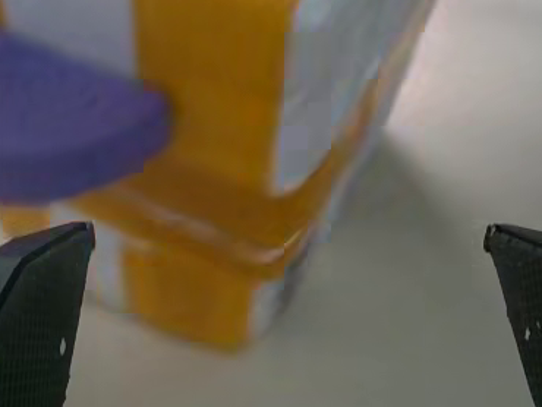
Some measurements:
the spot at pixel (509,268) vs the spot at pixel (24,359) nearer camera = The spot at pixel (24,359)
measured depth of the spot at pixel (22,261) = 2.9 in
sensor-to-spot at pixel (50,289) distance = 3.2 in
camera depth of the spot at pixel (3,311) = 2.6 in
